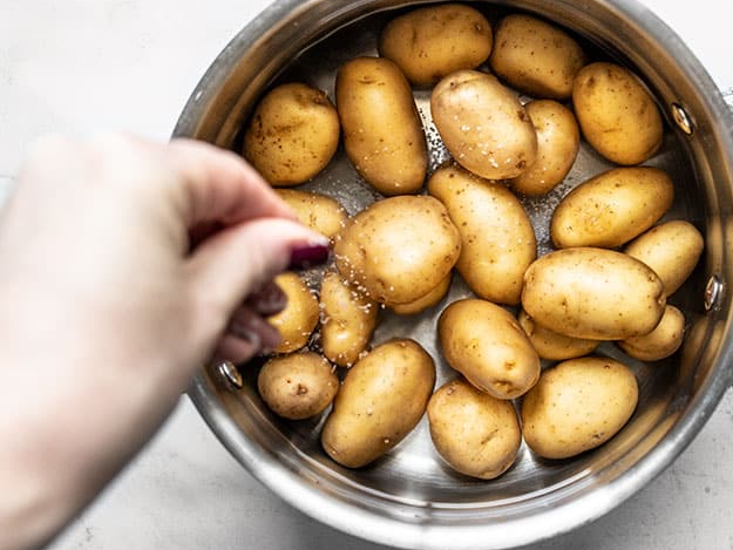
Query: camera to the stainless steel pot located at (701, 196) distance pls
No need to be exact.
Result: approximately 72 cm
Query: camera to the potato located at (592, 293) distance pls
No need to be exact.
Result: approximately 68 cm
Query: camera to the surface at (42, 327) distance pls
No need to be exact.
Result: approximately 47 cm
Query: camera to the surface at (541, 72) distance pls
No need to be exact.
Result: approximately 72 cm
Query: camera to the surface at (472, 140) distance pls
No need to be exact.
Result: approximately 69 cm
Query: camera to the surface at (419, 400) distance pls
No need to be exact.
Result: approximately 70 cm
